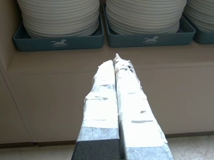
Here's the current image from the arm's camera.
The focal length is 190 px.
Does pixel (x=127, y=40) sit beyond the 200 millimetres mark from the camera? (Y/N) Y
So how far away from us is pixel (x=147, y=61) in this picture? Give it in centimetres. 51.1 centimetres
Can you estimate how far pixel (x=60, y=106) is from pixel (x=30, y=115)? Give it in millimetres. 111 millimetres
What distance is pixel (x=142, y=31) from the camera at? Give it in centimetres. 53.8 centimetres
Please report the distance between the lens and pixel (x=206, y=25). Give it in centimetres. 57.4 centimetres
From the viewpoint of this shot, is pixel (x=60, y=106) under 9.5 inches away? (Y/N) N
